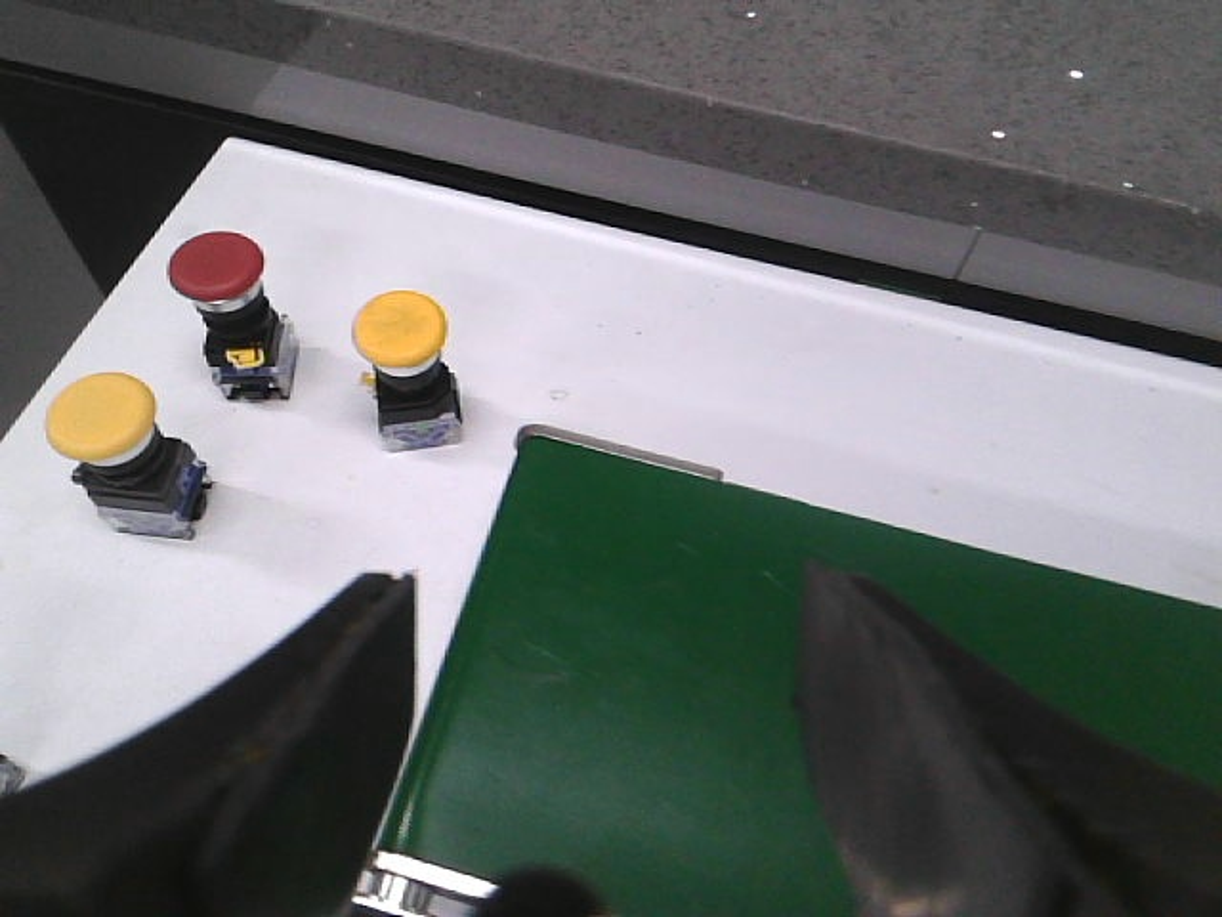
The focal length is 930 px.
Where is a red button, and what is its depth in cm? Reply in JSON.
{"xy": [214, 266], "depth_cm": 38.7}
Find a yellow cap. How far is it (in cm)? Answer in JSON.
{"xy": [100, 419], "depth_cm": 34.4}
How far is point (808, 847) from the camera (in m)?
0.28
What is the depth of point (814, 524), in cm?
34.2
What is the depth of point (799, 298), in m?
0.49
